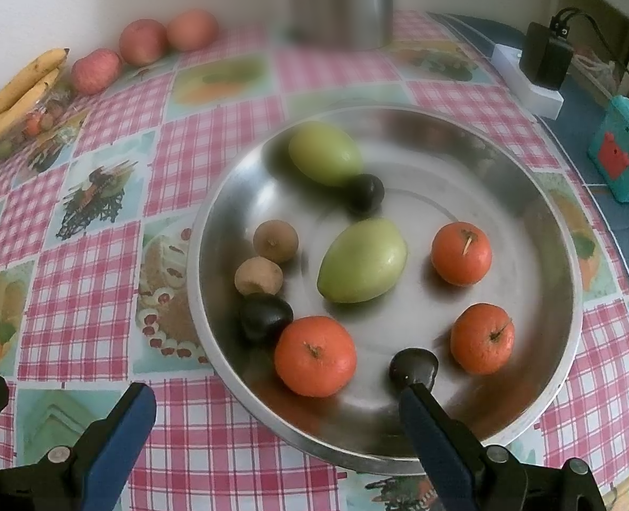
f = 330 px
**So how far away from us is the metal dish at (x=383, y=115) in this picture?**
227 mm

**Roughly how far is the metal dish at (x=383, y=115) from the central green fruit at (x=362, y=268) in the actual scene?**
133 mm

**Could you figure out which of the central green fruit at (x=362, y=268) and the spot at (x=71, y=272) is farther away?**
the spot at (x=71, y=272)

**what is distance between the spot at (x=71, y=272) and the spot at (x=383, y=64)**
373 mm

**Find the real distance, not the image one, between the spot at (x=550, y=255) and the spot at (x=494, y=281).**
45 mm

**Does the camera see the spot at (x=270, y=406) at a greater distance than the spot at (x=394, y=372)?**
no

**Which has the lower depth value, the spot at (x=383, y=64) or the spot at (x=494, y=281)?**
the spot at (x=494, y=281)

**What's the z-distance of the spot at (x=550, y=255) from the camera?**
171 mm

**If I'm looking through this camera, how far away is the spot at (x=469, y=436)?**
71 mm

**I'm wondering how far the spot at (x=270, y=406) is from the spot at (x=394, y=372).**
64 mm

